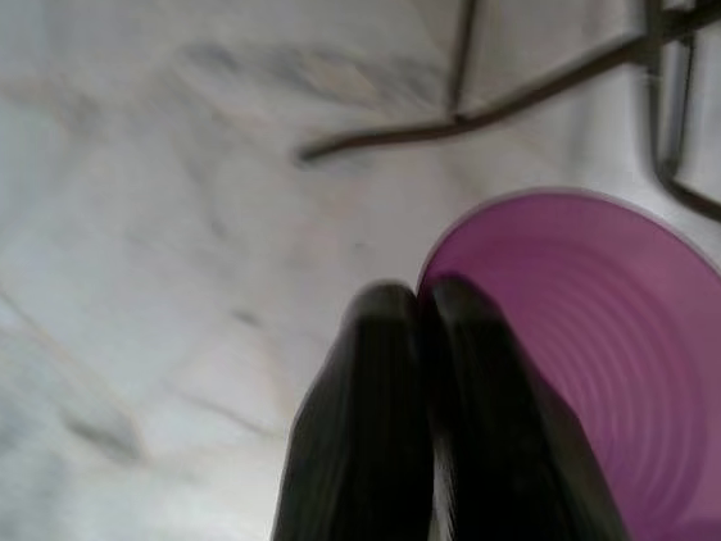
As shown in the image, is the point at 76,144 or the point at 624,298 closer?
the point at 624,298

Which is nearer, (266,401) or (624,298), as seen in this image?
(624,298)

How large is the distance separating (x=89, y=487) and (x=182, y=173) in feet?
1.457

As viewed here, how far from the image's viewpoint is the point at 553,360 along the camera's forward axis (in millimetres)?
130

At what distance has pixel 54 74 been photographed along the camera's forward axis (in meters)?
0.816

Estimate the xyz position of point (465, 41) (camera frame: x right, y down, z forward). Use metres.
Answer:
(0.122, -0.268, 0.603)

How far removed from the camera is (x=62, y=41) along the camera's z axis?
0.819 metres

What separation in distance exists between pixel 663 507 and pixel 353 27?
0.794 metres

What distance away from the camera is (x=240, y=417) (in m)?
0.688

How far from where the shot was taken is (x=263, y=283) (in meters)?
0.708

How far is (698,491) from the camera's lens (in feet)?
0.343

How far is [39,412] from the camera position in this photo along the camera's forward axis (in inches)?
28.02

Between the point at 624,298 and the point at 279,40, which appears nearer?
the point at 624,298

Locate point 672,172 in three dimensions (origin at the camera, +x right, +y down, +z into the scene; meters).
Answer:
(0.327, -0.103, 0.530)

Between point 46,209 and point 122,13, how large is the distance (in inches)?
12.71

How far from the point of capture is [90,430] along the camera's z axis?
70.2 centimetres

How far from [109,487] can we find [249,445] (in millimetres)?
193
